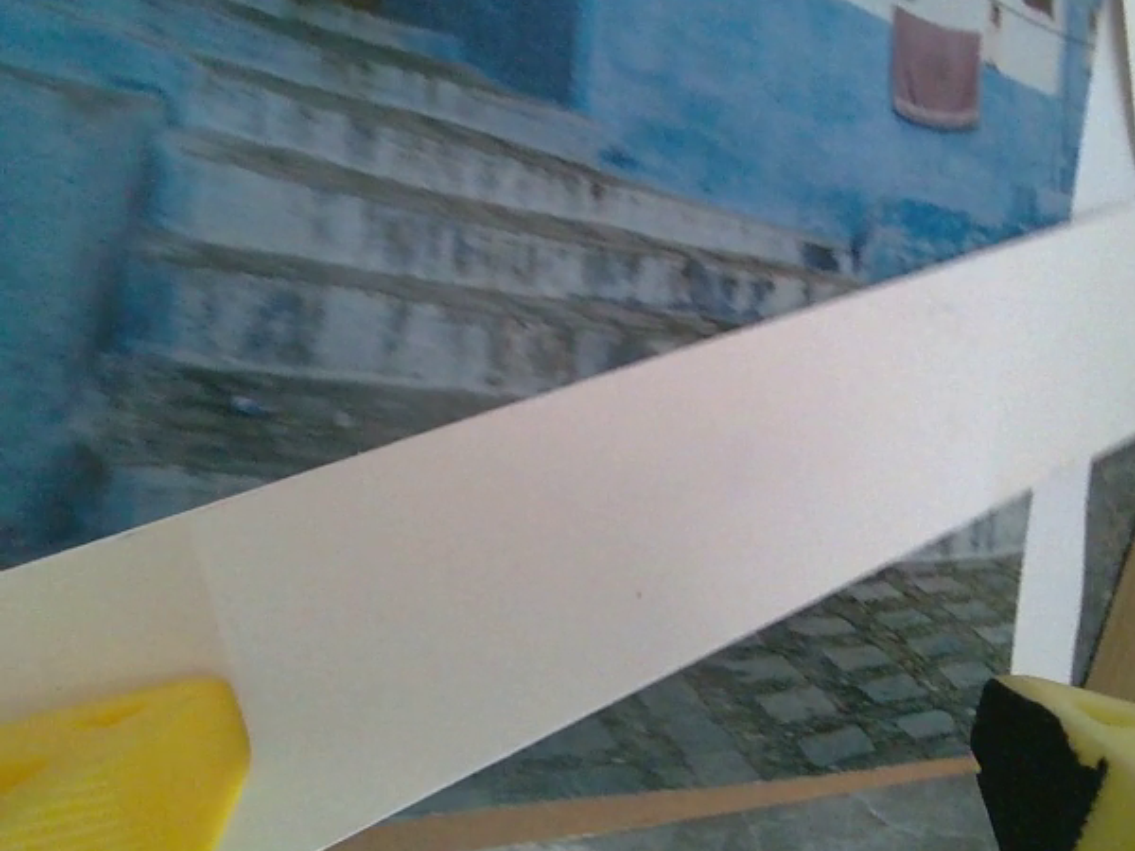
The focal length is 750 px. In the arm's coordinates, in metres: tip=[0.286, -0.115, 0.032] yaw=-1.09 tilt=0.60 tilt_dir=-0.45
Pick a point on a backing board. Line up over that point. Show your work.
Backing board: at (625, 812)
Spot straight below the gripper: (551, 670)
Offset right in the image ≈ 0.013 m
Offset up in the image ≈ -0.028 m
Image right, in the arm's axes = (cos(yaw), sin(yaw)) = (cos(-1.09), sin(-1.09)) = (0.462, -0.887)
Image up, in the arm's axes = (-sin(yaw), cos(yaw)) = (0.887, 0.462)
Move = offset right · image right + offset up · image up = 0.013 · (0.462, -0.887) + (-0.028) · (0.887, 0.462) = (-0.019, -0.024) m
Target = tip + move = (0.286, -0.115) + (-0.019, -0.024) = (0.267, -0.139) m
Length of the move = √((-0.019)² + (-0.024)²) = 0.031 m
Lined up to begin with (within 0.02 m)? 0.031 ≥ 0.02, so no
